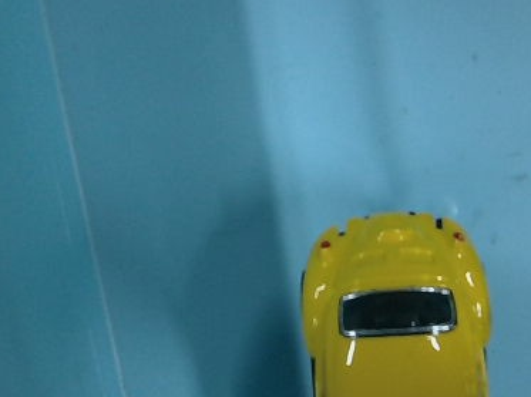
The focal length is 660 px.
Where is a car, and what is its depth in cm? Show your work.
Pixel: (396, 293)
Endpoints: (314, 387), (487, 383)
Apparent size = √((487 − 314)² + (387 − 383)²) = 173 px
Physical size ≈ 4.1 cm
Distance = focal length × physical size ÷ apparent size = 660 × 4.1 ÷ 173 = 15.6 cm
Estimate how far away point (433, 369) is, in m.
0.146
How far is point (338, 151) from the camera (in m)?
0.200
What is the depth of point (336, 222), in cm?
20.4
